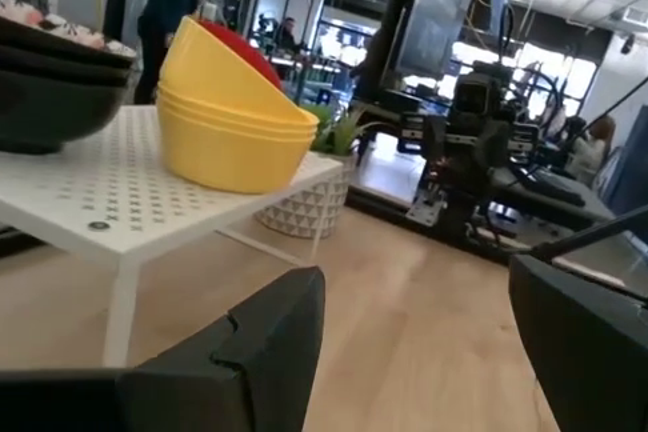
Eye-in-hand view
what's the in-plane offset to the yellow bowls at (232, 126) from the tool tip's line left by 103 millimetres, then up by 3 millimetres
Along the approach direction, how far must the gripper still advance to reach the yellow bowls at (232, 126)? 182 millimetres
